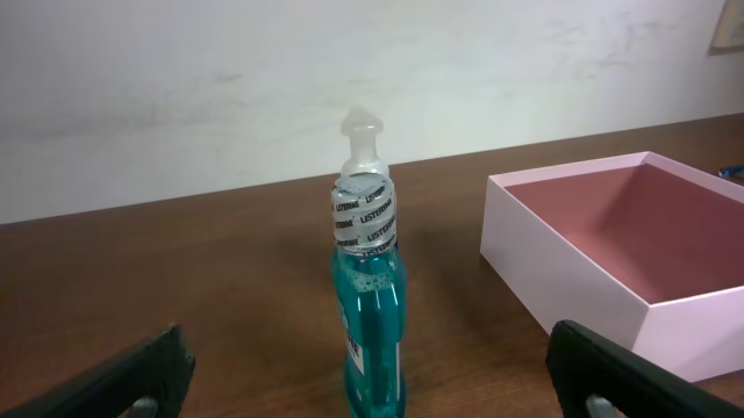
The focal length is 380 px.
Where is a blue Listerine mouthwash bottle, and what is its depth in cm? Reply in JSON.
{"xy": [367, 268], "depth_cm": 18.7}
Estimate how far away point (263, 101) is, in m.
0.561
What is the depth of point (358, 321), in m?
0.191
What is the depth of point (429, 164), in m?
0.648
